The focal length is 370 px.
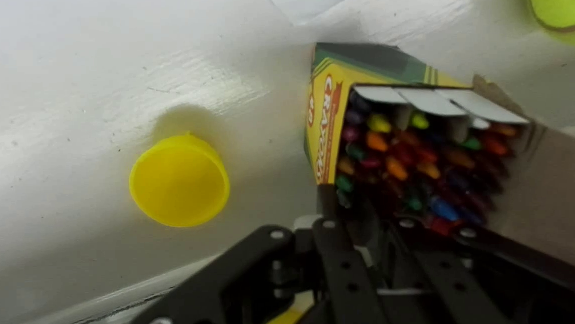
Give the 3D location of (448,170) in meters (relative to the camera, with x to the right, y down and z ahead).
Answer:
(0.068, 0.004, 0.155)

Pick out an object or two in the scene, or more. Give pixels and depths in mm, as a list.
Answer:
- crayon box (326, 123): 191 mm
- yellow cup (180, 182): 253 mm

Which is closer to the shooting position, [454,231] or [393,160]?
[454,231]

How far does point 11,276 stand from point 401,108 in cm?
31.6

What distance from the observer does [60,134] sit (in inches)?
9.30

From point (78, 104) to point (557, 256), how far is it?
0.844 ft

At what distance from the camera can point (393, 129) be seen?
0.154m

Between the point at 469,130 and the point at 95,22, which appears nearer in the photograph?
the point at 469,130

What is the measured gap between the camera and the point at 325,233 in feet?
0.403

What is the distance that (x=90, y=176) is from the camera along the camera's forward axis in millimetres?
253

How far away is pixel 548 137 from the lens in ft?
0.415

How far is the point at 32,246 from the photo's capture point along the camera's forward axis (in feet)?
0.901

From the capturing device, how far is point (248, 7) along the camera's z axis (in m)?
0.215

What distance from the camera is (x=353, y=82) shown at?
156mm

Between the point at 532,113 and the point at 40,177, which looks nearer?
the point at 40,177

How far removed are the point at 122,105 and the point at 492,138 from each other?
20.6 centimetres

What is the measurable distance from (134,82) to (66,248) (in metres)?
0.147

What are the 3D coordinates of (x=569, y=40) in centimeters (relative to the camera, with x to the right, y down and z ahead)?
(15.9, -6.8, 20.8)
